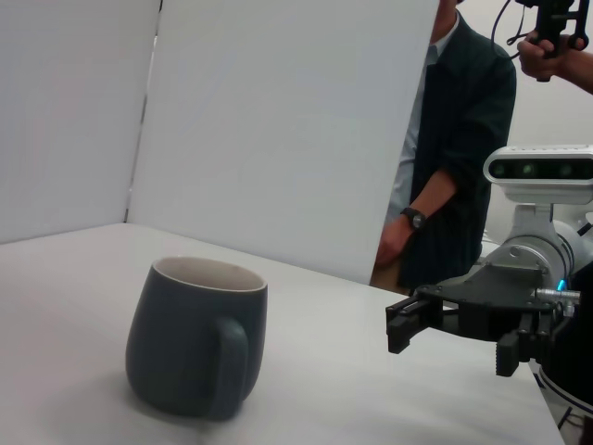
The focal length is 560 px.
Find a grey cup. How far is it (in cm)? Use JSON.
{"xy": [195, 351], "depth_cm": 35.9}
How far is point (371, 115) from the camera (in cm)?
78.9
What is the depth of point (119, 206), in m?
0.87
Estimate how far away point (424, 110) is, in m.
1.48
